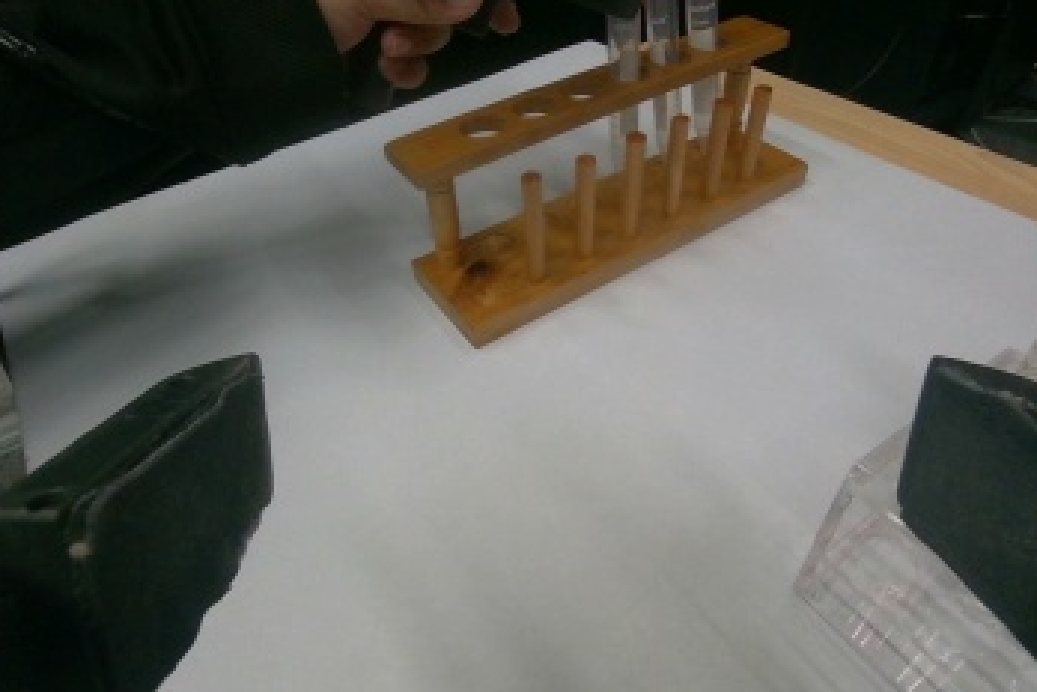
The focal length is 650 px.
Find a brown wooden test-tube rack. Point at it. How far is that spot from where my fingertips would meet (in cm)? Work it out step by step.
Where the fingertips would meet: pixel (568, 392), depth ≈ 11.2 cm
Brown wooden test-tube rack: pixel (502, 275), depth ≈ 33.6 cm
Forward = object depth - fingertip depth = 33.6 - 11.2 = 22.4 cm
Right of the fingertips ≈ -1.6 cm
Down from the fingertips ≈ -4.4 cm
Total distance = √(forward² + right² + down²) = √(22.4² + (-1.6)² + (-4.4)²) = 22.9 cm
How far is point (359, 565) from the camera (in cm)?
24.4
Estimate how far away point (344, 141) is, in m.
0.49
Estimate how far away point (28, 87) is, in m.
0.26
